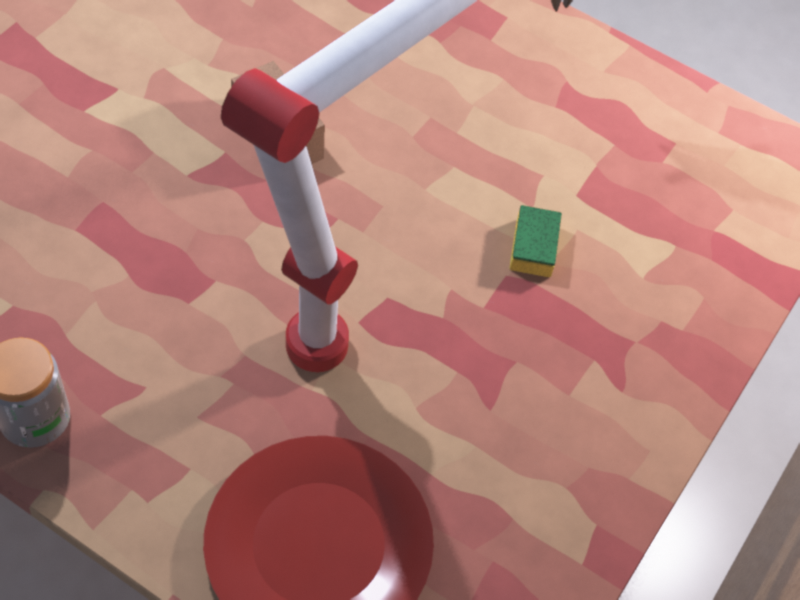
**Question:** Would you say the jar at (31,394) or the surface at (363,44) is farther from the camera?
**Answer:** jar at (31,394)

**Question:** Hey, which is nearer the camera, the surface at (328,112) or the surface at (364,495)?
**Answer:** surface at (364,495)

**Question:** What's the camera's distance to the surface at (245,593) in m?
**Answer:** 1.43

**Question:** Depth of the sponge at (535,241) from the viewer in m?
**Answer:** 1.69

